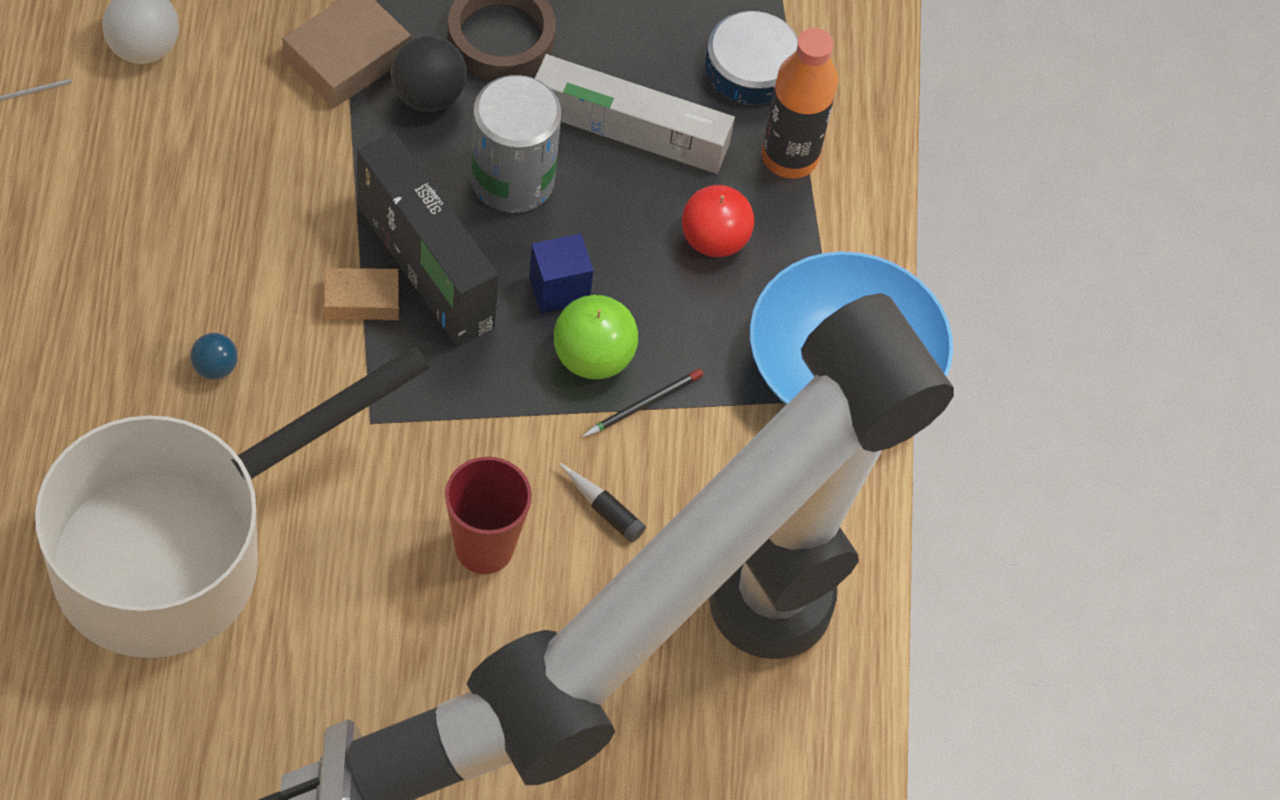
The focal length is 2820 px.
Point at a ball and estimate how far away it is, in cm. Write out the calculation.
Pixel: (140, 29)
Edges: (104, 32), (178, 32)
Size in pixels = 178 - 104 = 74 px
Physical size ≈ 6.4 cm
Depth = focal length · physical size / size in pixels = 2820 · 6.4 / 74 = 243.9 cm
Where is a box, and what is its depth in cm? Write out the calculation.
Pixel: (638, 114)
Edges: (547, 85), (728, 146)
Size in pixels = √((728 - 547)² + (146 - 85)²) = 191 px
Physical size ≈ 16.9 cm
Depth = focal length · physical size / size in pixels = 2820 · 16.9 / 191 = 249.5 cm
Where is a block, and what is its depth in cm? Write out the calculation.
Pixel: (560, 272)
Edges: (552, 239), (568, 303)
Size in pixels = √((568 - 552)² + (303 - 239)²) = 66 px
Physical size ≈ 5.8 cm
Depth = focal length · physical size / size in pixels = 2820 · 5.8 / 66 = 247.8 cm
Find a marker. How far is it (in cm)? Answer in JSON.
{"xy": [608, 507], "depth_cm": 232.0}
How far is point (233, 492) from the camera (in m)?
2.28
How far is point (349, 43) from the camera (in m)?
2.51
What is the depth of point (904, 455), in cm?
238.7
